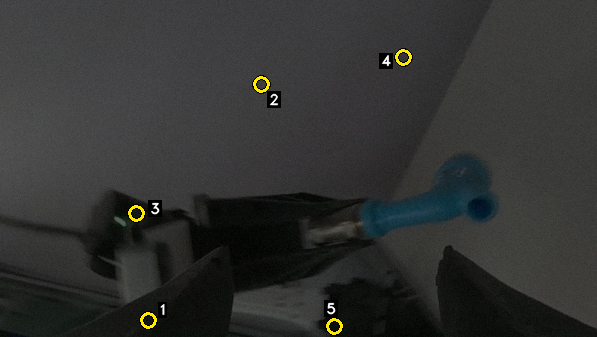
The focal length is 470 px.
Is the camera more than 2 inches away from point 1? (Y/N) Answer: Y
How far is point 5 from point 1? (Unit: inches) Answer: 21.3
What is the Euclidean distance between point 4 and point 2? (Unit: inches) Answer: 10.2
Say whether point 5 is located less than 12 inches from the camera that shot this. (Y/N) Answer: N
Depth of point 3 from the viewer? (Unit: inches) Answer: 15.6
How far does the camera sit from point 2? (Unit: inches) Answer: 32.6
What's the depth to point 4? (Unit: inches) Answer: 33.6
